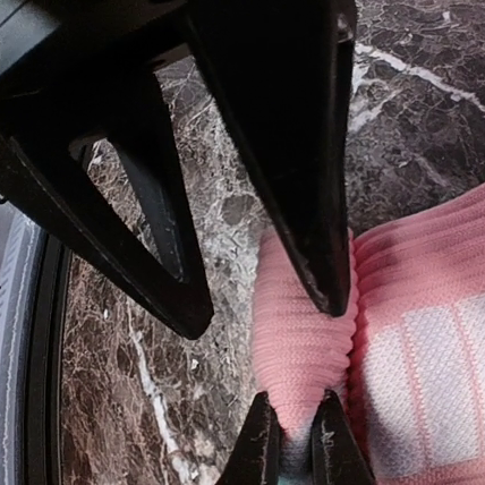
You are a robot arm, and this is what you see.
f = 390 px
Query: From the wrist camera view, how far is the pink sock near (475, 315) from the fingertips? No need to be exact.
Result: 52 mm
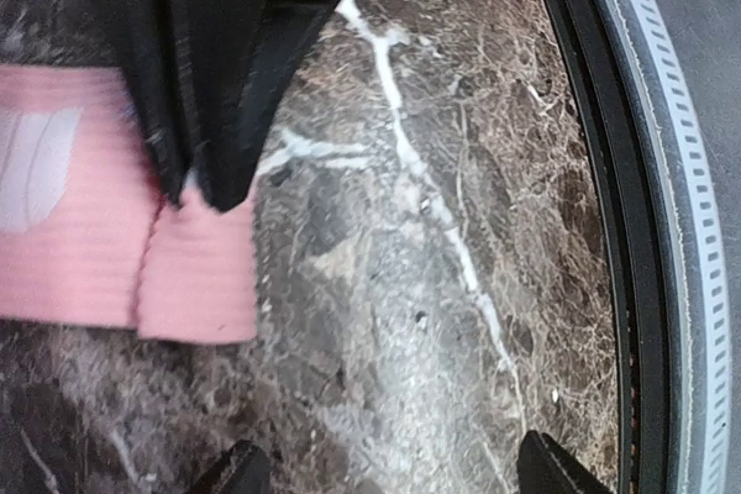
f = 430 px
Query: From the wrist camera view, how far is the pink sock near (99, 235) from the fingertips? No need to be exact.
Result: 99 mm
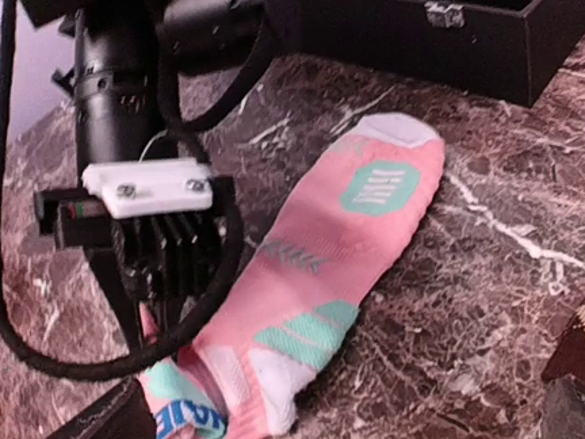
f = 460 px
Query: From the wrist camera view, how far is the pink sock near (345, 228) from the fingertips? No need to be exact.
Result: 180 mm
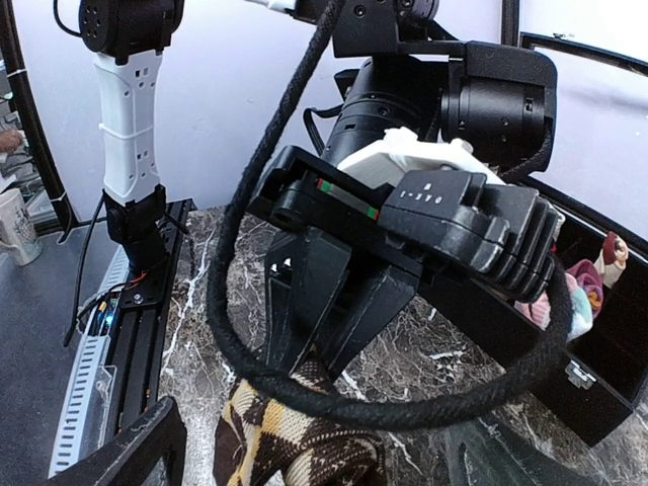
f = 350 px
Query: From the wrist camera view, how far is the sock near (295, 450) from the fingertips? No need to be exact.
Result: 20 mm
